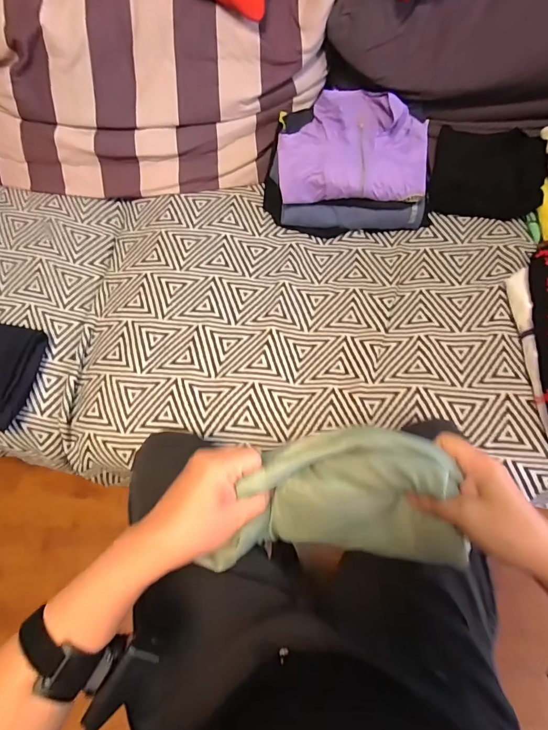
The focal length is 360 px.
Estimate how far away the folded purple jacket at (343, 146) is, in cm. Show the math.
Edges: (276, 146), (428, 146)
Physical span ≈ 30.2 cm
Apparent span = 428 − 276 = 152 px
Depth = focal length × physical span / apparent span = 360 × 30.2 / 152 = 71.5 cm
